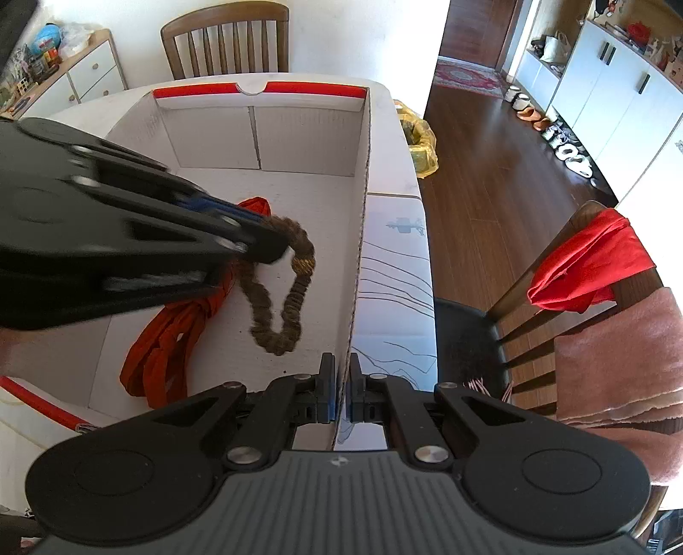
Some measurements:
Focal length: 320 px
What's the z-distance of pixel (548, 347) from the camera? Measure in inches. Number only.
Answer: 18
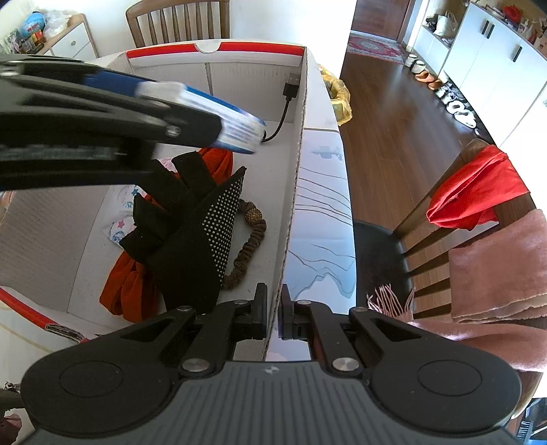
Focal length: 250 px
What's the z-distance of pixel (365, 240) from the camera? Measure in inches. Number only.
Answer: 24
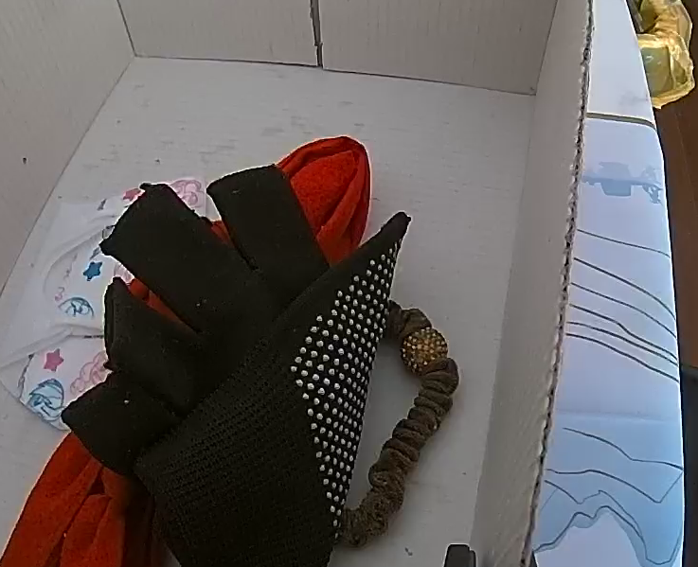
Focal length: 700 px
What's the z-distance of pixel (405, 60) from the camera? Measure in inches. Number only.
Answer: 12
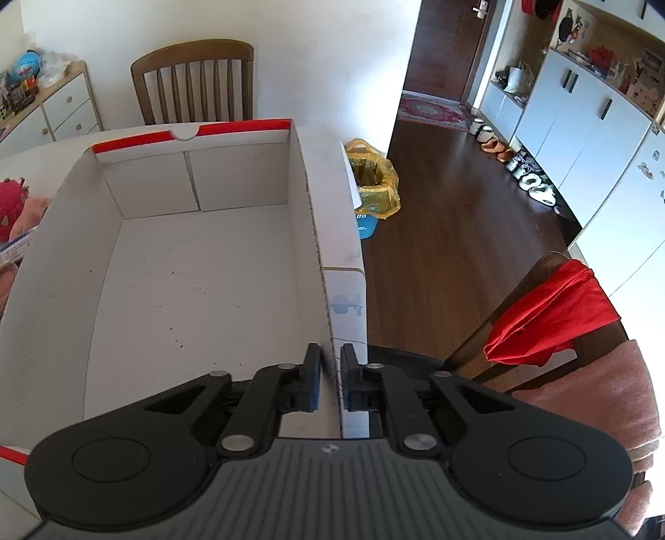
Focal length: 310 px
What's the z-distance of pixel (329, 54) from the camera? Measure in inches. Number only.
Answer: 36
